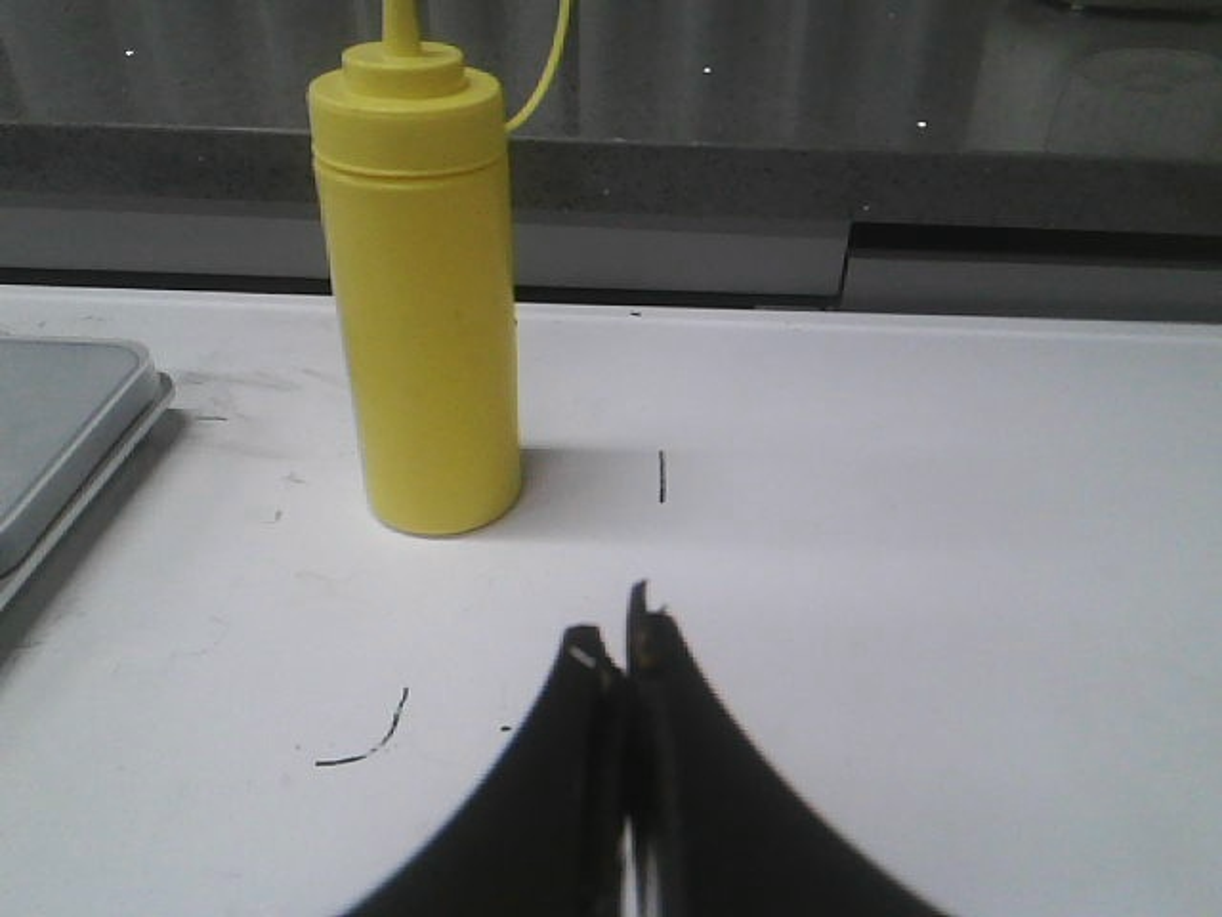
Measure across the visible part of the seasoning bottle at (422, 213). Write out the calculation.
True size ~ 17.6 cm
Opposite edges: (389, 526), (441, 42)
Size in pixels = sqrt((441 - 389)**2 + (526 - 42)**2) = 487 px
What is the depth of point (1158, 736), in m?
0.296
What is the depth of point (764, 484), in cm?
40.4
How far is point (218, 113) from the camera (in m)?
0.511
